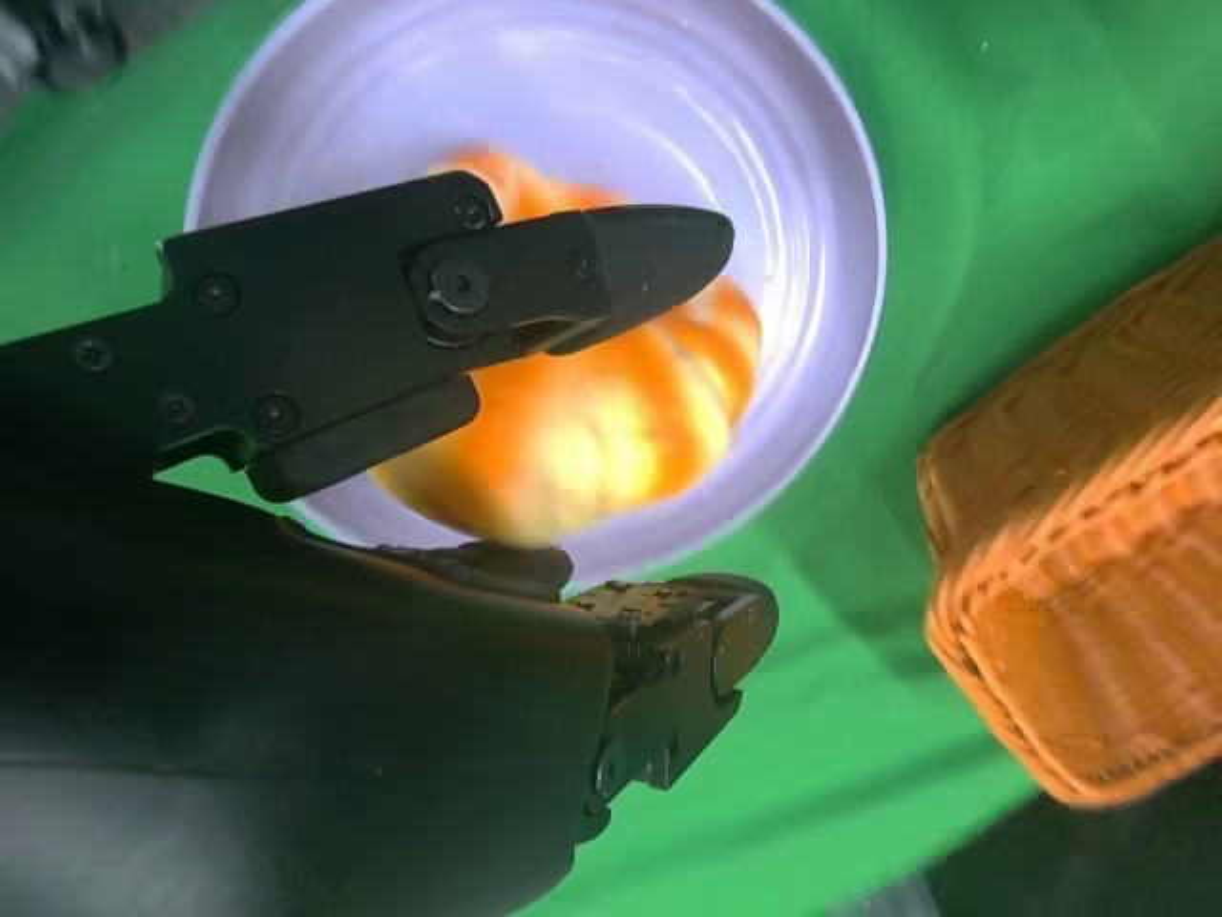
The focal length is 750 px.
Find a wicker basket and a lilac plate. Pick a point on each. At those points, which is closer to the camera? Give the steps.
Wicker basket: at (1089, 595), depth: about 31.5 cm
Lilac plate: at (575, 98), depth: about 19.7 cm
Depths: 19.7 < 31.5
Answer: lilac plate
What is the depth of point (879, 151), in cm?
21.9
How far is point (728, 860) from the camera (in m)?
0.418
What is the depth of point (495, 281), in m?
0.081
